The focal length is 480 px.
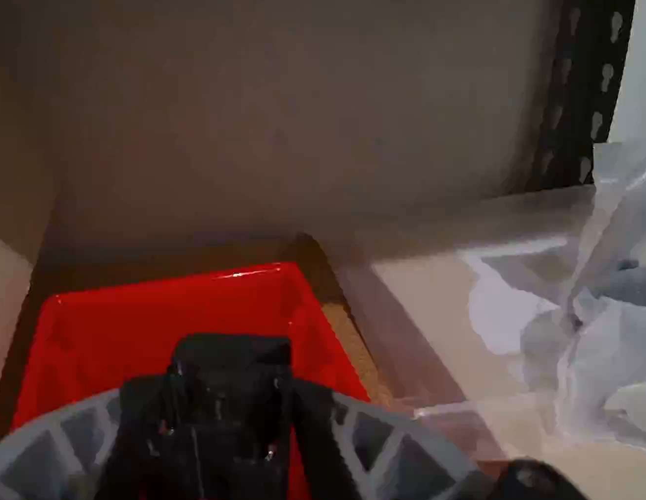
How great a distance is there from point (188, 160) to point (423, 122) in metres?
0.181

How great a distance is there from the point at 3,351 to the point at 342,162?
0.286 metres

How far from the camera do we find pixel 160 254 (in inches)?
14.18

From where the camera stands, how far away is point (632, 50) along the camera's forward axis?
40.8 cm

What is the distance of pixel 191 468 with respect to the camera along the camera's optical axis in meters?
0.106

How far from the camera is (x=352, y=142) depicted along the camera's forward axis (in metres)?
0.368

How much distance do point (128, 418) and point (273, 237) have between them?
29.7cm

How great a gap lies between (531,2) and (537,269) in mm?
220

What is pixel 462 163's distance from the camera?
1.341 ft

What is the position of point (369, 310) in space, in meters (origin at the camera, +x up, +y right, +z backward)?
(-0.027, 0.023, -0.223)

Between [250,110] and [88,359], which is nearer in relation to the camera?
[88,359]

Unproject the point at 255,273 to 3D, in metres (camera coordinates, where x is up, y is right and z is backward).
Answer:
(-0.009, -0.025, -0.190)

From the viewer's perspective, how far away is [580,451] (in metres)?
0.158

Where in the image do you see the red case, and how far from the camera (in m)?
(169, 318), 0.186 m

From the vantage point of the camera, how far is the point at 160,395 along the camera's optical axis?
10.6 centimetres

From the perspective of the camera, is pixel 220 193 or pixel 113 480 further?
pixel 220 193

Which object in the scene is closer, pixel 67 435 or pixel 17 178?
pixel 67 435

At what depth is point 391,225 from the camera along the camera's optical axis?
299 millimetres
